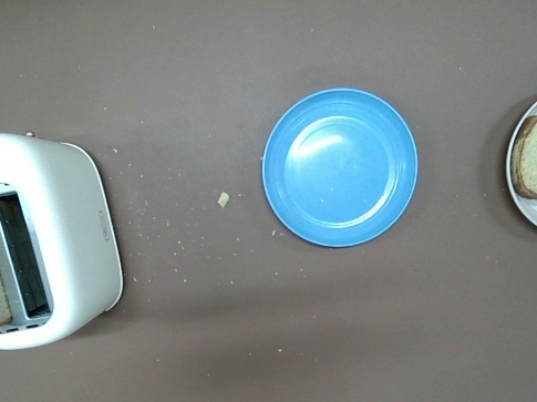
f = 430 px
**Starting from the middle of the photo, should the arm slide left or right to avoid the toaster?
A. right B. left**
A

**From the viewpoint of someone looking back toward the camera, is the toaster on their left or right?
A. right B. left**
A

